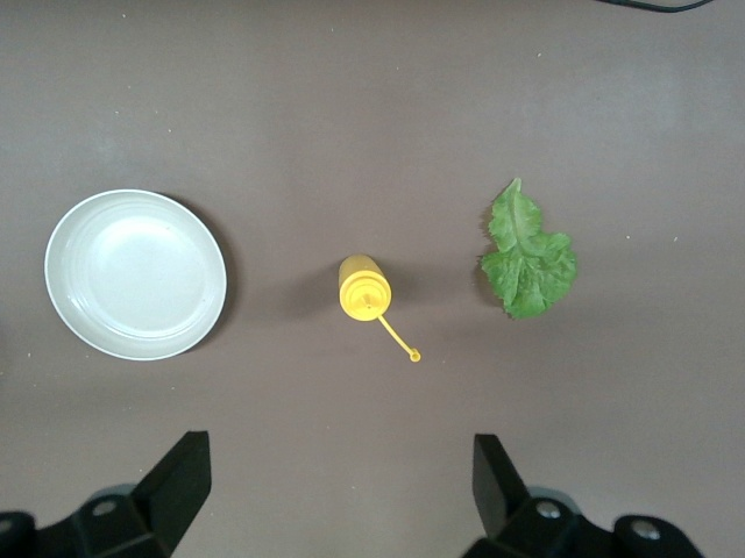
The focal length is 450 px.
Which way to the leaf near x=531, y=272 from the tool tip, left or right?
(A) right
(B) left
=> A
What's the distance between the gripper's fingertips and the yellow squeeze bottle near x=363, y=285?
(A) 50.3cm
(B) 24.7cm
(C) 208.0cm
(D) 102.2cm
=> B
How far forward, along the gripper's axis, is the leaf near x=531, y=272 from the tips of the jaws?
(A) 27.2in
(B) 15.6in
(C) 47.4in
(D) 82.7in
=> B
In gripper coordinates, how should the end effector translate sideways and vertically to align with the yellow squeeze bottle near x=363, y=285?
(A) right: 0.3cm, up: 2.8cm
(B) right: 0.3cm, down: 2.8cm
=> A
